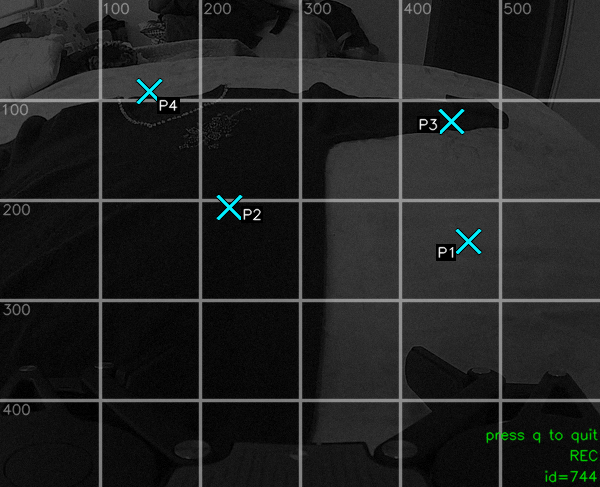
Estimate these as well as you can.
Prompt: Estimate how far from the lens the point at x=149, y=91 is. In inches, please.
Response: The camera is 20.0 inches from the point at x=149, y=91.

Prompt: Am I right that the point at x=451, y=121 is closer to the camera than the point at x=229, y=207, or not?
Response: no

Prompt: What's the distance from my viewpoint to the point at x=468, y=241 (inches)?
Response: Close to 9.0 inches.

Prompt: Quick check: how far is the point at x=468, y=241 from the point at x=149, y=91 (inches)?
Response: About 20.7 inches.

